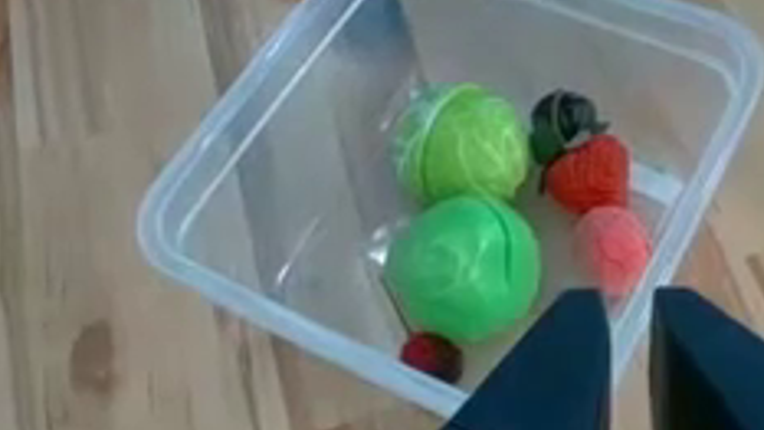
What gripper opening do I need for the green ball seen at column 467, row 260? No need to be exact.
52 millimeters
